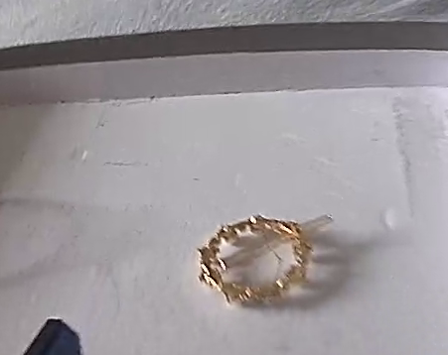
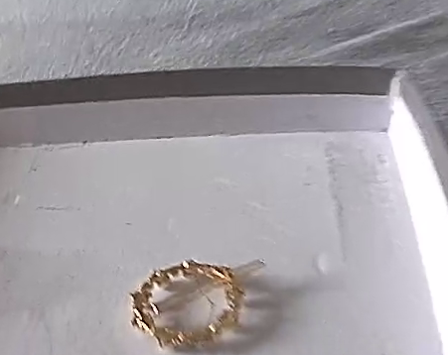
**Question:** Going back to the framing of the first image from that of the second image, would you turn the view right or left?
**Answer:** left

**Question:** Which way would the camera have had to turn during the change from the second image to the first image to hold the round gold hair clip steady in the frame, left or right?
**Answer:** right

